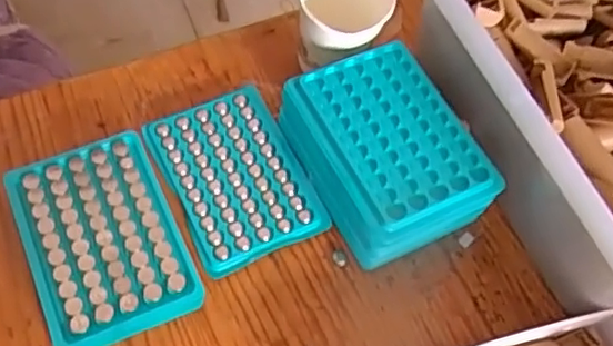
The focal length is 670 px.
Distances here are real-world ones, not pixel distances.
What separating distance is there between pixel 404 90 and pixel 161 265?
0.201 meters

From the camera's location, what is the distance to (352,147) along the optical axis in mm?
436

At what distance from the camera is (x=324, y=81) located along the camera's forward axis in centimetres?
45.6

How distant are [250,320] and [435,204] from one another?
142 mm

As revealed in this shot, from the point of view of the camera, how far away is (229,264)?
0.446 metres

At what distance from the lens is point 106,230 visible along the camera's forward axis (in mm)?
428

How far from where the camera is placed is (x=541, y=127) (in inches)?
15.63

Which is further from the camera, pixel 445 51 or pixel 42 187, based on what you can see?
pixel 445 51

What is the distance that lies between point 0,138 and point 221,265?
191mm

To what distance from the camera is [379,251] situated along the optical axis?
0.434m

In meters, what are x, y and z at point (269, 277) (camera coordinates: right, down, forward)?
(-0.026, 0.071, 0.457)

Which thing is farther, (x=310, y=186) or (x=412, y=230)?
(x=310, y=186)

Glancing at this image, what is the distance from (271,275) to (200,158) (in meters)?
0.097

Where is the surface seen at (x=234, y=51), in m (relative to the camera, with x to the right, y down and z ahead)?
(-0.059, -0.099, 0.538)

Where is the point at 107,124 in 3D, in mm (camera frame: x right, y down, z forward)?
(-151, -37, 492)

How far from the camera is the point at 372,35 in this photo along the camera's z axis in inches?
18.85

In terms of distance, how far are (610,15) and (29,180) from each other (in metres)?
0.418

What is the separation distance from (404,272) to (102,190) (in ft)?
0.705

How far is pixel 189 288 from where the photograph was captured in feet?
1.374

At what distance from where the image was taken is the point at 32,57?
63.6cm

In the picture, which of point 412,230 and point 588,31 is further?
point 588,31
